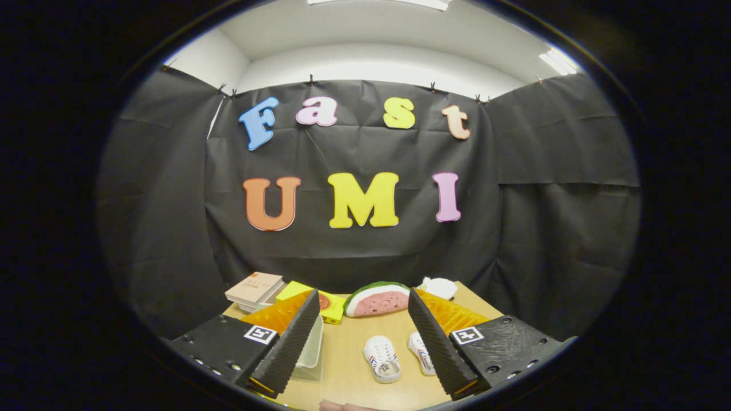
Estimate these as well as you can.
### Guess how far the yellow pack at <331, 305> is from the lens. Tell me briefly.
I'd say 23.9 inches.

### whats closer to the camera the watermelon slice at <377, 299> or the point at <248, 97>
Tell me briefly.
The watermelon slice at <377, 299> is closer to the camera.

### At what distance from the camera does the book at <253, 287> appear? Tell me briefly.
Its depth is about 21.7 inches.

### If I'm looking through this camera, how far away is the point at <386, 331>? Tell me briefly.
Approximately 19.9 inches.

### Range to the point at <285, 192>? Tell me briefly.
Estimated at 32.5 inches.

